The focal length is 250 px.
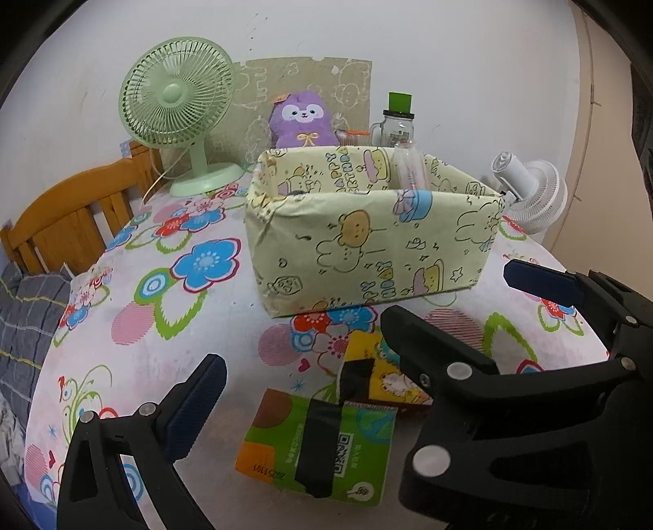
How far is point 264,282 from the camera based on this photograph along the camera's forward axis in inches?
6.50

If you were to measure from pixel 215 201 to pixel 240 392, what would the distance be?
351 millimetres

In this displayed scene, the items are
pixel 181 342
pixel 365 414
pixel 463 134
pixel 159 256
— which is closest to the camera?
pixel 365 414

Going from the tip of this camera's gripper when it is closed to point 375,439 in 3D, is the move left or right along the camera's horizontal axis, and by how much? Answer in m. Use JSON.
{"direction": "right", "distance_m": 0.023}

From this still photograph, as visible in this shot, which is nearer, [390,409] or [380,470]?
[380,470]

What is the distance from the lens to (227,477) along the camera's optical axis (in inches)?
4.08

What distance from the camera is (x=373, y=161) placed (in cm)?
26.2

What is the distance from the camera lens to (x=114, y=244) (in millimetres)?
296

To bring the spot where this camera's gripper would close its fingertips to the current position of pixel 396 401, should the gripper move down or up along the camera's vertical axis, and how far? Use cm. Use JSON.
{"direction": "down", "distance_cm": 2.8}

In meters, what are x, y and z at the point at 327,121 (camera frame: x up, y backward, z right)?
(0.362, -0.471, -0.003)

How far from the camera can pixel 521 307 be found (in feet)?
0.663

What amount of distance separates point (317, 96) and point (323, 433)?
638mm

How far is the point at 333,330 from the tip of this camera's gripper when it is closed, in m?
0.058

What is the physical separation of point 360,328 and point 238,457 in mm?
125

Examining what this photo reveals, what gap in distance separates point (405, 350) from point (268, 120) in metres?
0.632

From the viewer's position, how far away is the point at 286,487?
0.087 metres

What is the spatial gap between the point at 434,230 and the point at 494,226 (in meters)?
0.065

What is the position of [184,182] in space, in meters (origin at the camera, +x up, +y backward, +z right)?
(0.212, -0.427, -0.299)

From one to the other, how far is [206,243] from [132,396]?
0.202 meters

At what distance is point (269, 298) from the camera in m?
0.176

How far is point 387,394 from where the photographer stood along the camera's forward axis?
126 millimetres

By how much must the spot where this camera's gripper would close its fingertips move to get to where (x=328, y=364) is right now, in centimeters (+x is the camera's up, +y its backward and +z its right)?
(-1.9, -3.5, 0.0)

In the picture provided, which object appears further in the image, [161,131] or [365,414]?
[161,131]

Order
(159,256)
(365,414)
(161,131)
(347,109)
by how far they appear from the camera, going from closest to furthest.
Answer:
1. (365,414)
2. (159,256)
3. (161,131)
4. (347,109)

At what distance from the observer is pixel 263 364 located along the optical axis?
16.5 centimetres

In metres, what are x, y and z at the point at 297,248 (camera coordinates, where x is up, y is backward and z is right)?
(0.022, -0.146, -0.019)

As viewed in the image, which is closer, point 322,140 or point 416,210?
point 416,210
